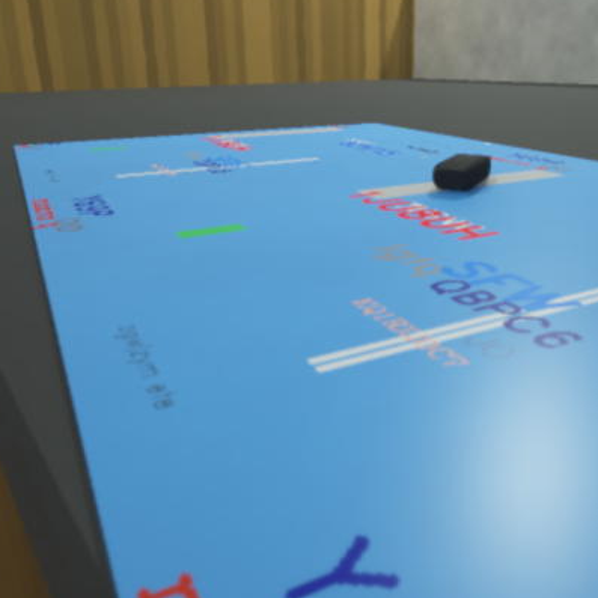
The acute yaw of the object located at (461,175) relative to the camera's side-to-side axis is 61°.
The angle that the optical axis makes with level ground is 21°.
